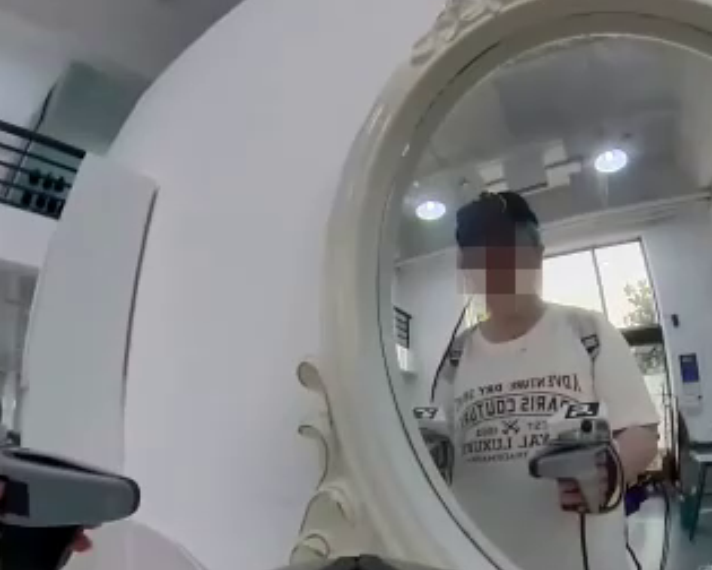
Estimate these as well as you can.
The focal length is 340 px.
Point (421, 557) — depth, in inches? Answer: 8 in
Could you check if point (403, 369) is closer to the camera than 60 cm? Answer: Yes
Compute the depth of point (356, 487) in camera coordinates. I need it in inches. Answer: 10 in
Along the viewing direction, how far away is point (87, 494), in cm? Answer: 14 cm
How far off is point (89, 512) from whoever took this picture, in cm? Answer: 14 cm
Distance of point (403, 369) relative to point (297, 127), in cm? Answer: 48 cm
